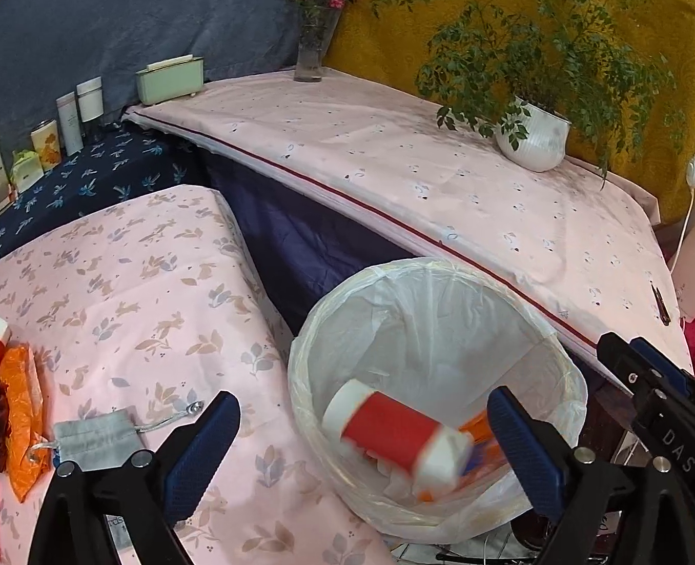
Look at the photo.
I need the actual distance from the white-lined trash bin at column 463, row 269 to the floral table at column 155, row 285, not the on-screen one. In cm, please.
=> 31
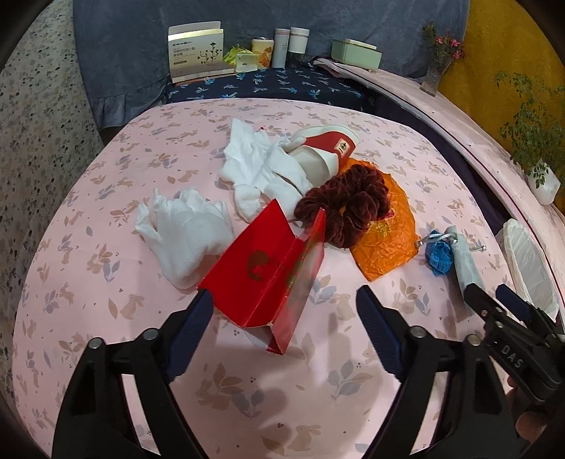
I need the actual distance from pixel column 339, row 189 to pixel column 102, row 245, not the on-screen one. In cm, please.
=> 24
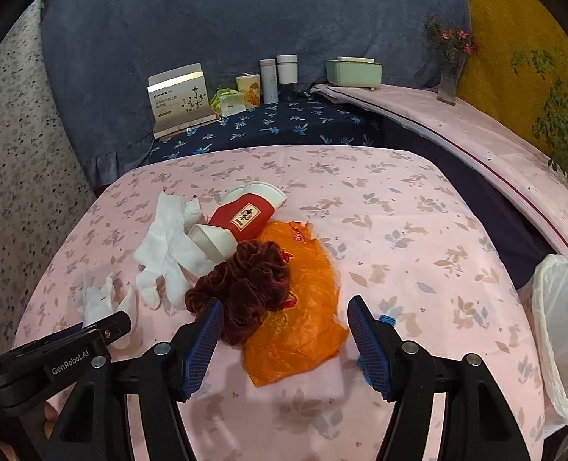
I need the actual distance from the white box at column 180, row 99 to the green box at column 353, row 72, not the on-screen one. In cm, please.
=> 62
